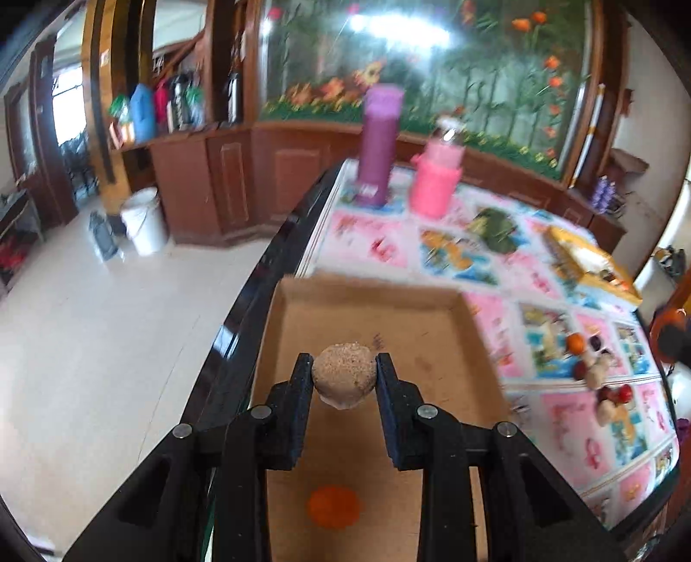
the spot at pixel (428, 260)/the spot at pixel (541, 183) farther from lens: the spot at pixel (541, 183)
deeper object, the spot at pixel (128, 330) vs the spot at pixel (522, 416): the spot at pixel (128, 330)
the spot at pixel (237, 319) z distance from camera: 0.28 m
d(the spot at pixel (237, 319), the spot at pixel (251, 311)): 0.02 m
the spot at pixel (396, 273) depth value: 0.36 m
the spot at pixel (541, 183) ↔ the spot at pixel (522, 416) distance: 1.47 m
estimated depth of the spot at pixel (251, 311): 0.29 m
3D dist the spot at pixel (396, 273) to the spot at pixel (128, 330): 1.41 m
